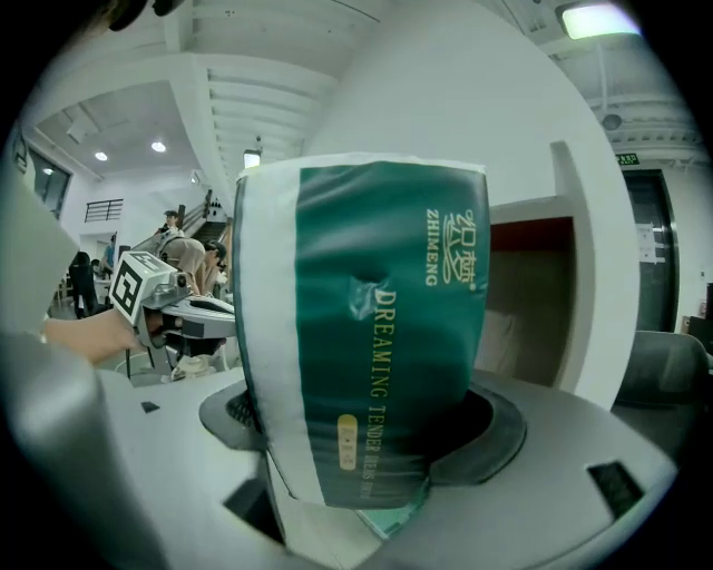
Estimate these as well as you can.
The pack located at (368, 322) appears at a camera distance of 6.1 cm.
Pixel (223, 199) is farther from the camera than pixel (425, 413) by 273.5 cm.
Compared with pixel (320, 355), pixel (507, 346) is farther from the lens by 11.8 cm.
